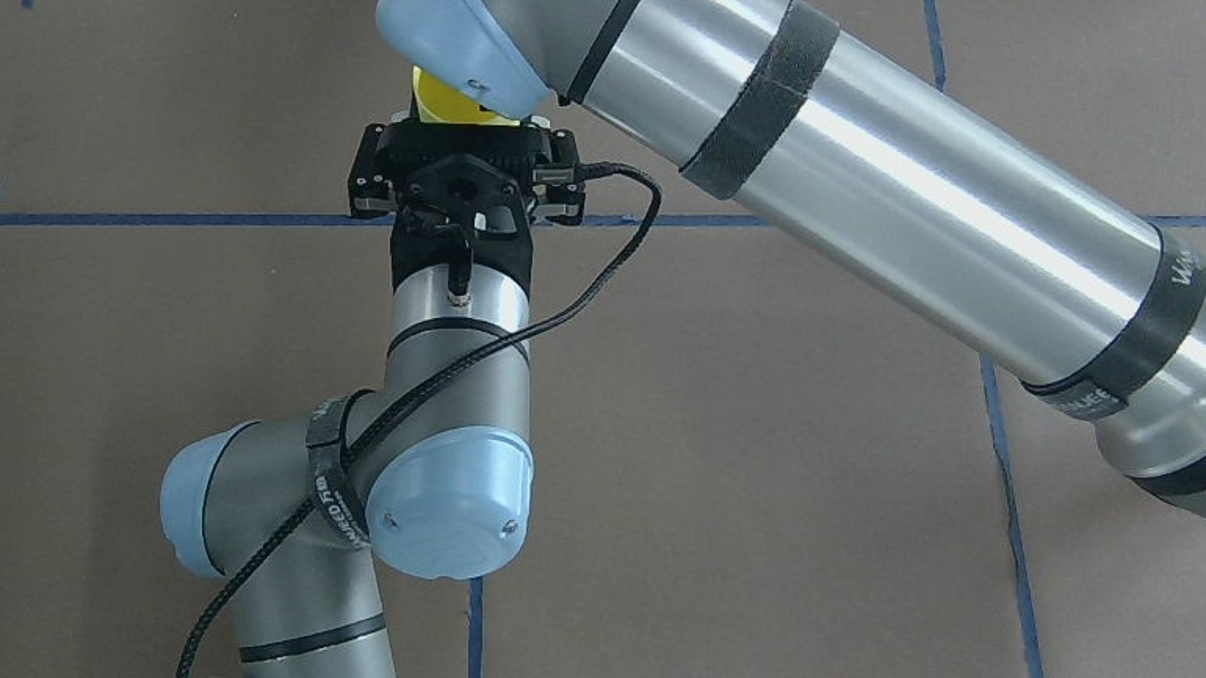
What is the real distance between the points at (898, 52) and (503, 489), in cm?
66.1
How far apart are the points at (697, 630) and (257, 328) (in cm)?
40.6
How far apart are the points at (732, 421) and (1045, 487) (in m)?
0.237
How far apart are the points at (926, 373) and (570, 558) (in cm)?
31.6
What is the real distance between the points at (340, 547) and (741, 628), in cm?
36.1
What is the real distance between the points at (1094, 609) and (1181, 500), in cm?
41.7
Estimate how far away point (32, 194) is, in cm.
90.0
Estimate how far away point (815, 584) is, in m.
0.795
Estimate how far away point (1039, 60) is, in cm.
95.7
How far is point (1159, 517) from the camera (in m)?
0.802
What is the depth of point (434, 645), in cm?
78.0
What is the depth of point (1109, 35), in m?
0.973
